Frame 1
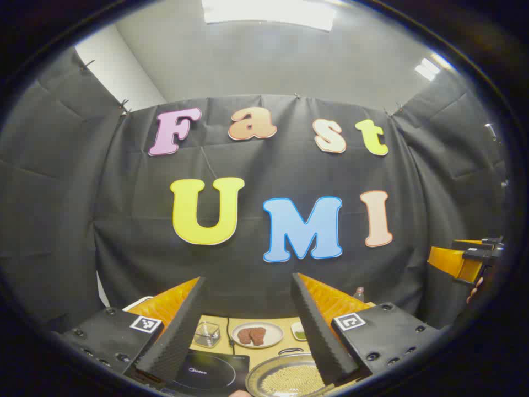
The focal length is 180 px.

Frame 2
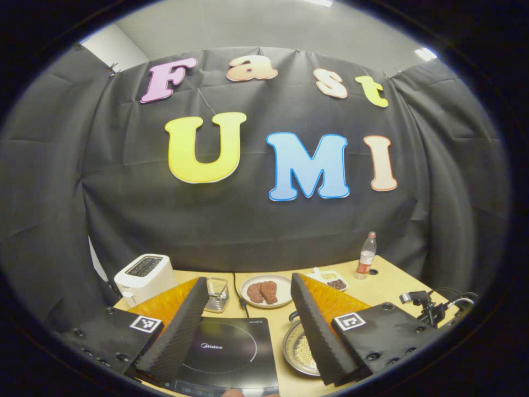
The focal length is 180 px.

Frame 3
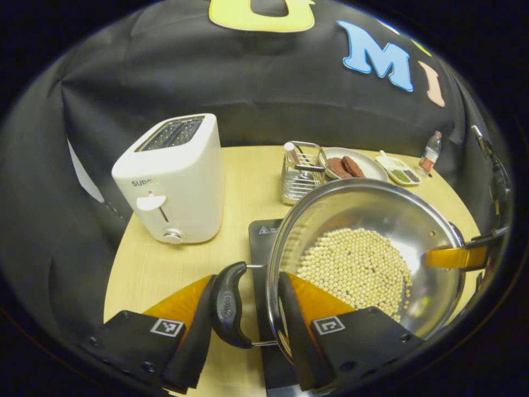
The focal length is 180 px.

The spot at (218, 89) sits 18.5 cm from the camera.
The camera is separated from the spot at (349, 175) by 20.0 cm.
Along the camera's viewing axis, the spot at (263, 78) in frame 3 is 18.1 cm out.
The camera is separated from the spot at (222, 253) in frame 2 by 74.5 cm.
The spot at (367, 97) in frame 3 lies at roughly 20.7 cm from the camera.
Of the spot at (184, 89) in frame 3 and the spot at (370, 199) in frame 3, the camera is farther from the spot at (184, 89) in frame 3.
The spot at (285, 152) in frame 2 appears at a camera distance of 69.6 cm.
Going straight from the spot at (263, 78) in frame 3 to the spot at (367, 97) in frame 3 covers 17.4 cm.
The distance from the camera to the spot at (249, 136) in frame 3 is 24.8 cm.
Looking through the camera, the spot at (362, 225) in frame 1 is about 76.0 cm away.
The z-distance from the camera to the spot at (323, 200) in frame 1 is 77.9 cm.
